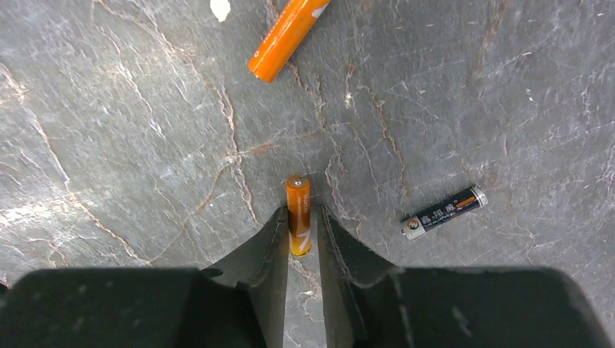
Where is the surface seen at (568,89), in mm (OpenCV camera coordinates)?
(110, -36, 130)

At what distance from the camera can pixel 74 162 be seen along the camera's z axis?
126mm

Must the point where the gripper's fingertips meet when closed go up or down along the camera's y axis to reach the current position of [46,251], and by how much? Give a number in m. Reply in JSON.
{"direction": "down", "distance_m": 0.021}

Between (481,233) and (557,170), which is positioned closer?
(557,170)

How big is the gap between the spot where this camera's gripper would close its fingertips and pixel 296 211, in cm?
0.7

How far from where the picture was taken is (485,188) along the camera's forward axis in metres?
0.16

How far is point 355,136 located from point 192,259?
106 mm

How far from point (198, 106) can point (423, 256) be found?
0.481 feet

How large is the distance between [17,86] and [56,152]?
0.03m

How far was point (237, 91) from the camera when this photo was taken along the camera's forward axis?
0.12 metres

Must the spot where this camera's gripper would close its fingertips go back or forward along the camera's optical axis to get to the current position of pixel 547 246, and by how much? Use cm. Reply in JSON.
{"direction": "forward", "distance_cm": 4.0}

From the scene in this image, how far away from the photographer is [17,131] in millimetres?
117

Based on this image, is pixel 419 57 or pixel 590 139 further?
pixel 590 139

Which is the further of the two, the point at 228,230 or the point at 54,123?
the point at 228,230

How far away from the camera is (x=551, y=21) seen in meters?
0.11

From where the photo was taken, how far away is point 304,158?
0.14 m

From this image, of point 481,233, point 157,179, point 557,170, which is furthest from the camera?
point 481,233

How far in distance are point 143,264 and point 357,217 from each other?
11.4cm

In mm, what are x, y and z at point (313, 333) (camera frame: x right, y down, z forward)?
(5, 111, 218)

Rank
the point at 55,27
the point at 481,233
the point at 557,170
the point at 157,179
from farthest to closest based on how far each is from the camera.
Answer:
the point at 481,233 → the point at 557,170 → the point at 157,179 → the point at 55,27

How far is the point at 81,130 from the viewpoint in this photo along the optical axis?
11.9 centimetres

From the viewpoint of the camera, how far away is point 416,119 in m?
0.13

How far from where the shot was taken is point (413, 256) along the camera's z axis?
0.18 metres

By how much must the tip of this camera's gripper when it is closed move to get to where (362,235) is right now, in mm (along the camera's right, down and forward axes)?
(31, 15, 17)

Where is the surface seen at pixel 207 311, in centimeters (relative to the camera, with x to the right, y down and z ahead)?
(-1.3, 1.8, 4.0)

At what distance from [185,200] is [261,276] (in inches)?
3.47

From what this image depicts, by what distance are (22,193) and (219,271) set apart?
0.386ft
